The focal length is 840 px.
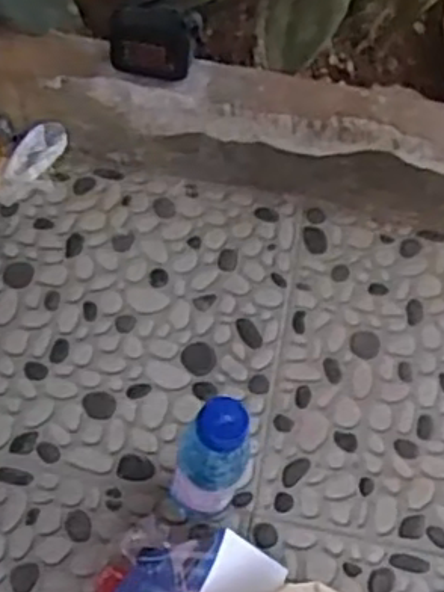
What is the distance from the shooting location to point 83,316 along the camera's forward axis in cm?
99.9

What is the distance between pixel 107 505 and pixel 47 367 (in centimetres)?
18.0

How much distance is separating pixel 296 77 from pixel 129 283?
1.055 feet

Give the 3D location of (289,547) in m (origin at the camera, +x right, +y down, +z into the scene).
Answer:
(0.069, 0.263, 0.878)

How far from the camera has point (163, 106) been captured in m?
1.022

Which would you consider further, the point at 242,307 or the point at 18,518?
the point at 242,307

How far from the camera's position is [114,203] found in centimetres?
109.2

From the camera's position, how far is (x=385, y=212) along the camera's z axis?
43.60 inches

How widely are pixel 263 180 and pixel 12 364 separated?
0.395 m

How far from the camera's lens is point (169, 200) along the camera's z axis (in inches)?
43.27

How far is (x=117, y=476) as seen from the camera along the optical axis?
895 millimetres

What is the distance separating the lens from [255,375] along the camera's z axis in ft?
3.223

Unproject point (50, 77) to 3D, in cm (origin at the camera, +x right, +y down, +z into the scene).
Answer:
(-20.5, -26.0, 100.3)

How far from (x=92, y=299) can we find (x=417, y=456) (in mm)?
417

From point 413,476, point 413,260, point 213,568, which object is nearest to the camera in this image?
point 213,568

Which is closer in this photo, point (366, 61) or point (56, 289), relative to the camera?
point (56, 289)

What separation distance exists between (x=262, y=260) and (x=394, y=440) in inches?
10.78

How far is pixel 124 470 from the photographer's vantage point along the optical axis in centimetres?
90.1

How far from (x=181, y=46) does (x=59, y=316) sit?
343 millimetres

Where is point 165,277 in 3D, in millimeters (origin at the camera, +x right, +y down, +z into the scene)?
(-71, -23, 1040)

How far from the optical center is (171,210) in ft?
3.579

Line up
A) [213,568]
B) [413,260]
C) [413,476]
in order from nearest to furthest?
[213,568], [413,476], [413,260]

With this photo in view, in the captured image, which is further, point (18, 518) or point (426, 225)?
point (426, 225)
